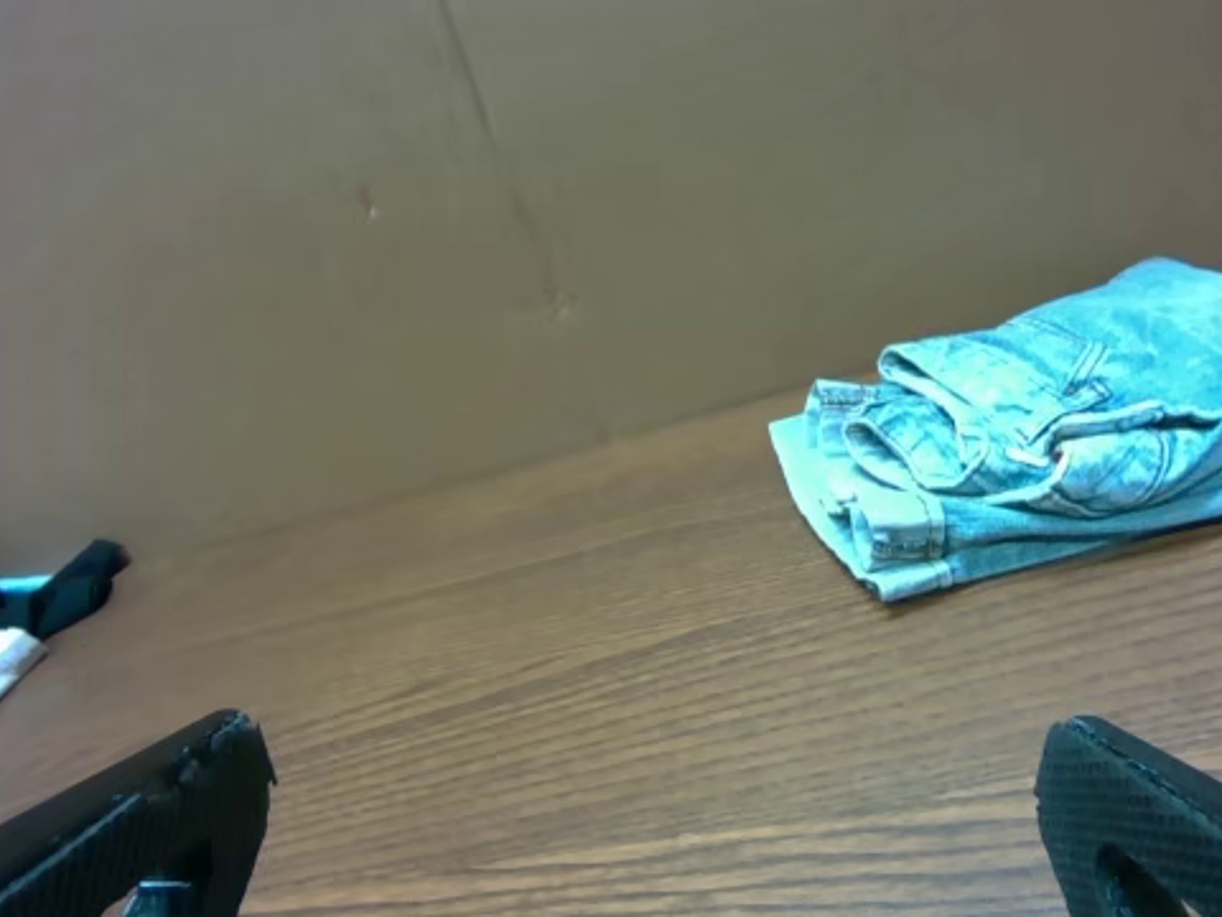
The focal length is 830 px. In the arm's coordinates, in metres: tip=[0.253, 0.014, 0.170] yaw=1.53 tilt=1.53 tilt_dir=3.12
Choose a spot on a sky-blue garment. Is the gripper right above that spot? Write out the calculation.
Sky-blue garment: at (1195, 396)
Spot straight below the gripper: below the image
Error right in the image ≈ 0.221 m
Error up in the image ≈ 0.297 m
Image right, in the arm's axes = (cos(yaw), sin(yaw)) = (cos(1.53), sin(1.53)) = (0.041, 0.999)
Image up, in the arm's axes = (-sin(yaw), cos(yaw)) = (-0.999, 0.041)
Move = error right * image right + error up * image up = 0.221 * (0.041, 0.999) + 0.297 * (-0.999, 0.041) = (-0.288, 0.233) m
Goal = tip + move = (0.253, 0.014) + (-0.288, 0.233) = (-0.035, 0.247) m
Distance to move = sqrt((-0.288)^2 + 0.233^2) = 0.370 m
Lined up (within 0.02 m)? 0.370 >= 0.02, so no
